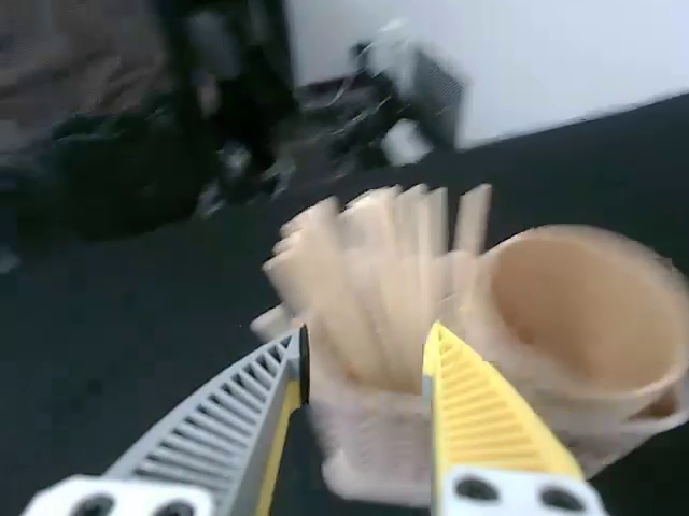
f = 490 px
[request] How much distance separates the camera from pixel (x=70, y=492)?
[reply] Approximately 7.1 centimetres
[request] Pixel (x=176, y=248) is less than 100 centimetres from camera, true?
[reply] Yes
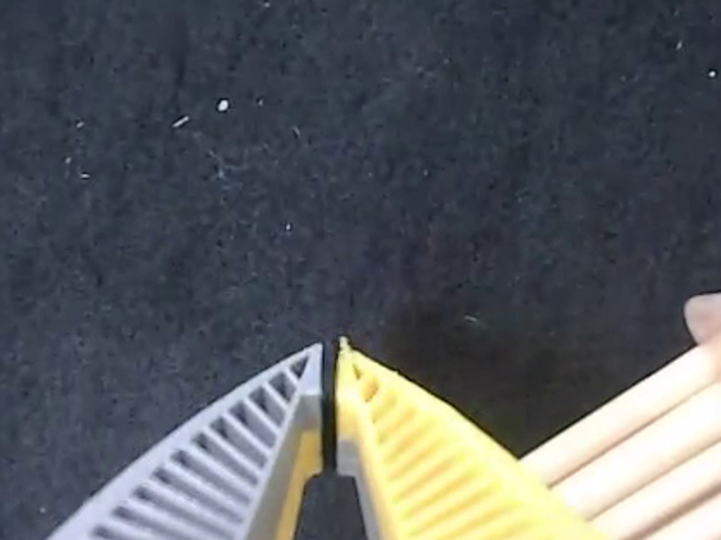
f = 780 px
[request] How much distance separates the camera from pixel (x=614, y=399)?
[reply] Approximately 13.2 centimetres
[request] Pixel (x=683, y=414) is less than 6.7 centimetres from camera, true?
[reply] No
